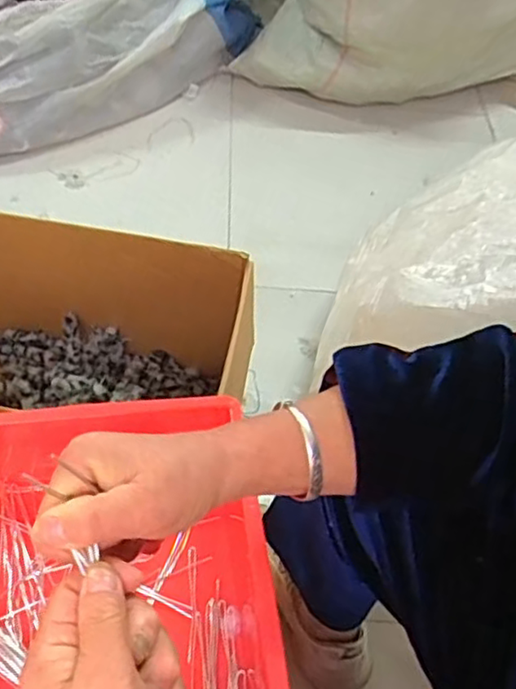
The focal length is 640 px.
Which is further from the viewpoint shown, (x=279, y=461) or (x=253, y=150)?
(x=253, y=150)

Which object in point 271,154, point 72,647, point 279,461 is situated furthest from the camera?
point 271,154

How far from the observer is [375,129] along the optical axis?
1510 mm

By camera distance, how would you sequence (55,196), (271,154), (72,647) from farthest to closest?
1. (271,154)
2. (55,196)
3. (72,647)

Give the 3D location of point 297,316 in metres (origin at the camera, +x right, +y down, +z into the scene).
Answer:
(0.062, -0.041, 1.177)

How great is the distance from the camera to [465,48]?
1464mm

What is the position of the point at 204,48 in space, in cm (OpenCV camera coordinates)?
(-12.8, -62.4, 145.8)

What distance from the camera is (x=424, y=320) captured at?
0.707 m

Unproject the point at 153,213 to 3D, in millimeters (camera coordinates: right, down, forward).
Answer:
(-221, -258, 1328)

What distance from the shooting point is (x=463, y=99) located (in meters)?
1.596

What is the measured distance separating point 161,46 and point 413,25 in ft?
1.601

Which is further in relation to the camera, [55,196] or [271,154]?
[271,154]

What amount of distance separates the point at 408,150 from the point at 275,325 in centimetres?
55.7

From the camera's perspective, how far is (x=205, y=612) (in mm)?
507

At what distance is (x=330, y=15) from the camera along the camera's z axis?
1327 millimetres

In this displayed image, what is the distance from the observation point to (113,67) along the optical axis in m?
1.327

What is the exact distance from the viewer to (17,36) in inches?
47.59

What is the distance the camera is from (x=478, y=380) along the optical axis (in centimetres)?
40.7

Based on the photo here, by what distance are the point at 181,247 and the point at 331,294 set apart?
418mm

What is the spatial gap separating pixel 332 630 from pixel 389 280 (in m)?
0.409

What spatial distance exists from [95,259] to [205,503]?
61.3cm

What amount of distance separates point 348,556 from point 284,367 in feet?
1.961
